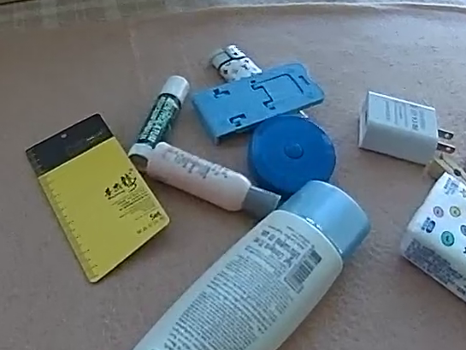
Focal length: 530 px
<question>Were the photo reflected across its vertical midline, where would the yellow notepad end up, right or left?</question>
<answer>Right.</answer>
<question>Which of the white charger or the yellow notepad would a right-to-left scan of the image pass over second?</question>
<answer>The yellow notepad.</answer>
<question>The arm must reach the white lotion bottle @ [232, 294], starting from the white charger; which direction across the image is that, left or right?</question>
<answer>Left.</answer>
<question>In a coordinate system for this image where y increases upward, would the white charger get a higher y value than the white lotion bottle @ [232, 294]?</question>
<answer>Yes.</answer>
